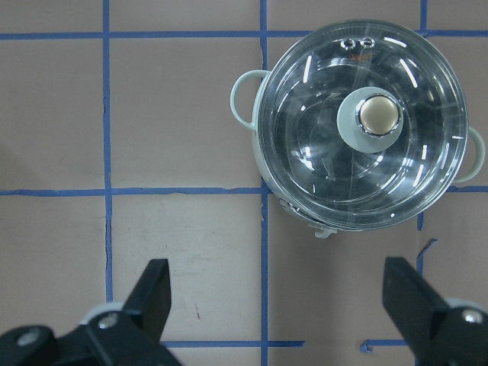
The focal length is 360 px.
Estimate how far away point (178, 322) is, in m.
0.546
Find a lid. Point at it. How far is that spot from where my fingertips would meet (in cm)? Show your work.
Where the fingertips would meet: at (276, 268), depth ≈ 15.9 cm
Lid: at (363, 120), depth ≈ 34.6 cm
Forward = object depth − fingertip depth = 34.6 − 15.9 = 18.7 cm
Right of the fingertips ≈ 9.8 cm
Down from the fingertips ≈ -9.8 cm
Distance = √(forward² + right² + down²) = √(18.7² + 9.8² + (-9.8)²) = 23.3 cm
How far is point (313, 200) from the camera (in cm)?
41.5
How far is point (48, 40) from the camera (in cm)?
53.5
